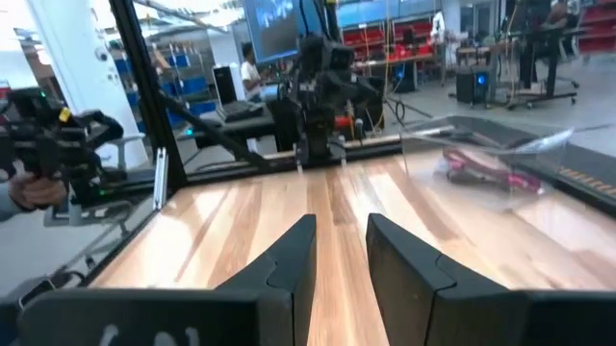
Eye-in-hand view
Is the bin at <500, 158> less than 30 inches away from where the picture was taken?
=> Yes.
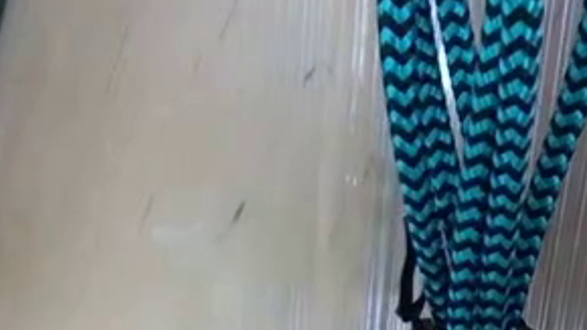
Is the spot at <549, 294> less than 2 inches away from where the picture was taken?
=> No.
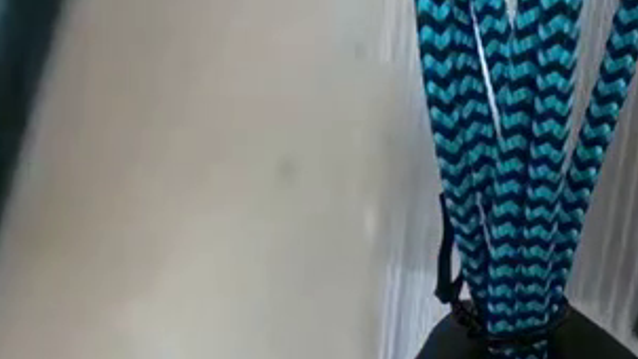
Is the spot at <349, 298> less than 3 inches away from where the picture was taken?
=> No.
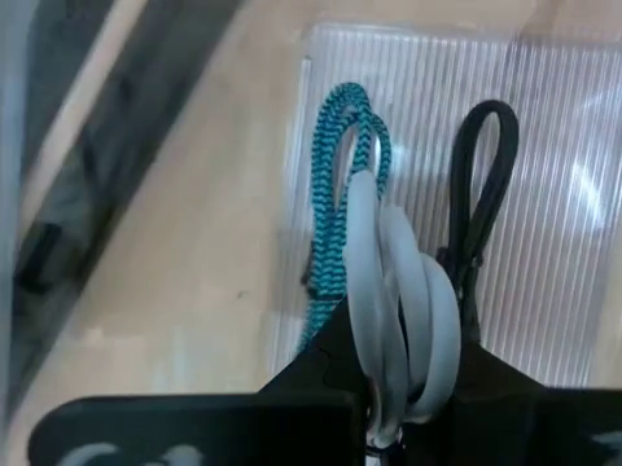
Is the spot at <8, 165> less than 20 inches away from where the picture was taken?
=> Yes.
